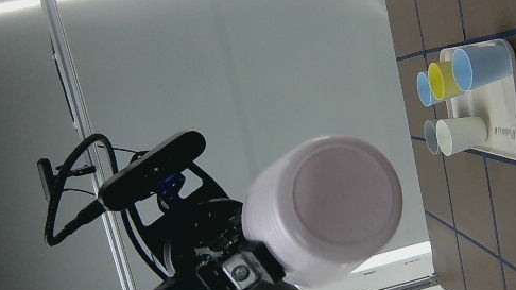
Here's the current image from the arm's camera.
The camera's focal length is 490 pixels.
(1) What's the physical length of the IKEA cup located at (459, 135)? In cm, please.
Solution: It's 9.9 centimetres long.
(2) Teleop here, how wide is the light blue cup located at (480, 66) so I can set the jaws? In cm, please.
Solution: Around 9.4 centimetres, I'd say.
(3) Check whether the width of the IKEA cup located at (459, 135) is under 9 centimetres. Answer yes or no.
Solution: yes
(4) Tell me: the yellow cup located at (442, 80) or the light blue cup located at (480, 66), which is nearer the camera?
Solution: The light blue cup is nearer.
